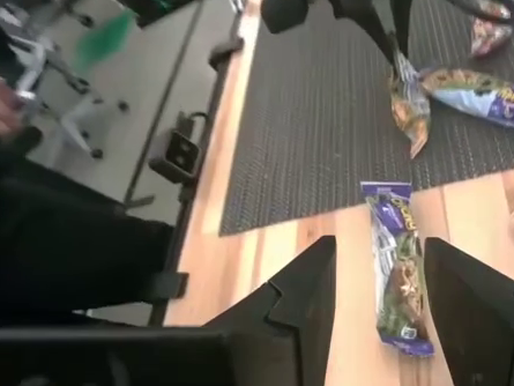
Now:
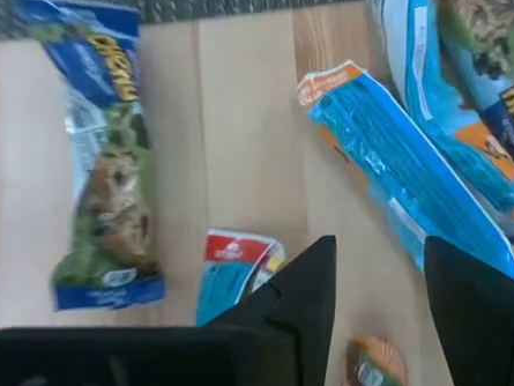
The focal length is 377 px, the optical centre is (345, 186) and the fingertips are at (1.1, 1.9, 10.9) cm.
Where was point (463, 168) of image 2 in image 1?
out of view
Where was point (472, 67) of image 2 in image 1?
out of view
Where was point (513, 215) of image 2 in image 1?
out of view
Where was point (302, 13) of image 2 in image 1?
[507, 173]
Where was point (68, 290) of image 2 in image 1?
[383, 335]
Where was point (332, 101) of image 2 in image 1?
out of view
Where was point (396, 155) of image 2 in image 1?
out of view
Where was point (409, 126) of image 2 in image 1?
out of view
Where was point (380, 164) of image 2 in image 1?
out of view
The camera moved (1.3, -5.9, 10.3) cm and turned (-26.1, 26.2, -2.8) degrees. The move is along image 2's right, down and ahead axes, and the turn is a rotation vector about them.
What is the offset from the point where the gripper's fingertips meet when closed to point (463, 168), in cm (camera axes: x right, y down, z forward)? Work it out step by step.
In image 1: out of view, so can't triangulate
Estimated depth ≈ 14.6 cm
Right of the camera = (x - centre x) × depth / focal length = (463 - 345) × 14.6 / 377 = 4.6 cm
Down from the camera = (y - centre y) × depth / focal length = (168 - 186) × 14.6 / 377 = -0.7 cm
From the fingertips = (right, down, depth) - fingertips = (4.6, -0.7, 14.6) - (1.1, 1.9, 10.9) = (3.5, -2.6, 3.7) cm
Would closing now pinch that exact spot? no
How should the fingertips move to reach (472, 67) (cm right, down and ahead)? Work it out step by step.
In image 1: out of view, so can't triangulate
Estimated depth ≈ 15.2 cm
Right of the camera = (x - centre x) × depth / focal length = (472 - 345) × 15.2 / 377 = 5.1 cm
Down from the camera = (y - centre y) × depth / focal length = (67 - 186) × 15.2 / 377 = -4.8 cm
From the fingertips = (right, down, depth) - fingertips = (5.1, -4.8, 15.2) - (1.1, 1.9, 10.9) = (4.0, -6.7, 4.3) cm
Would closing now pinch that exact spot? no
